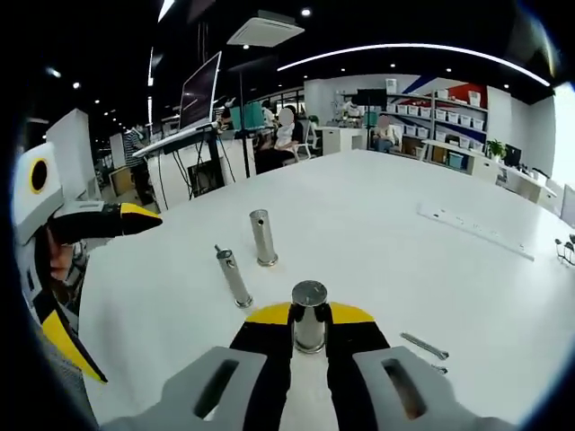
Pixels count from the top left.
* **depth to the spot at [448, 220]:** 27.8 cm.
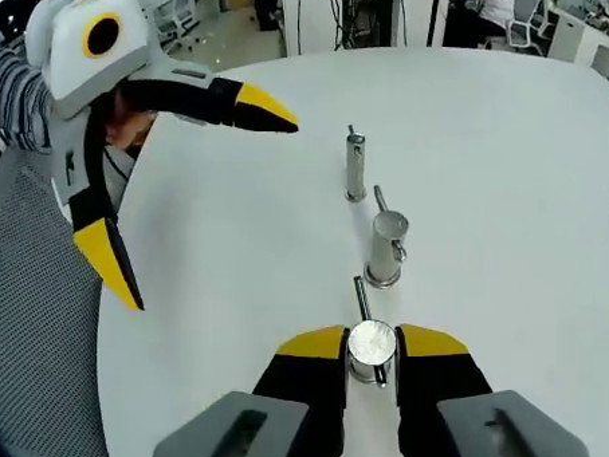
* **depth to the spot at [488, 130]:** 27.9 cm.
